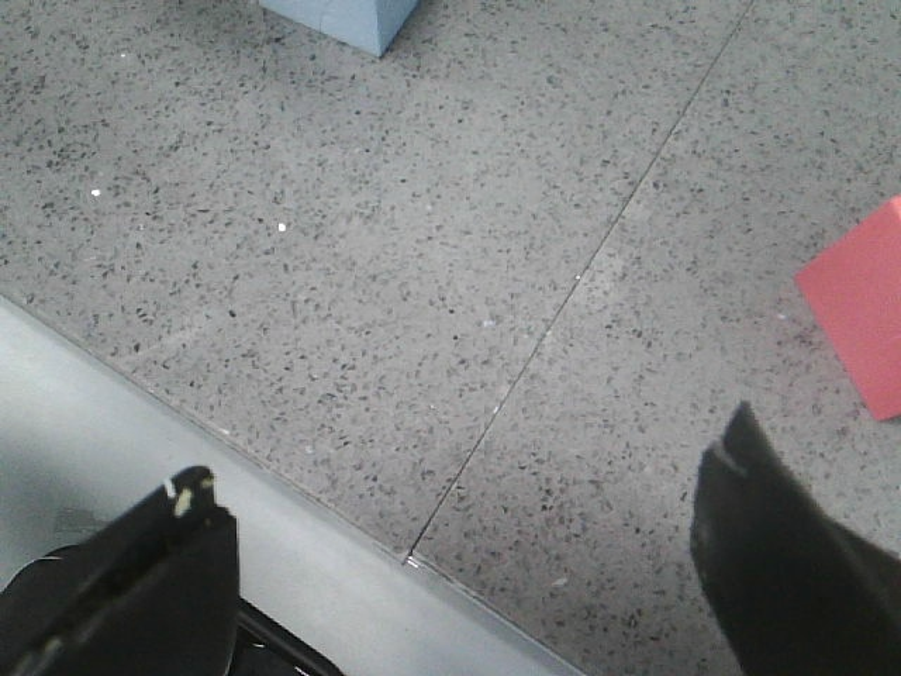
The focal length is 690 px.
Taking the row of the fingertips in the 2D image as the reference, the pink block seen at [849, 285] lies above it.
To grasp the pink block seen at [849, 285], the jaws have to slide right.
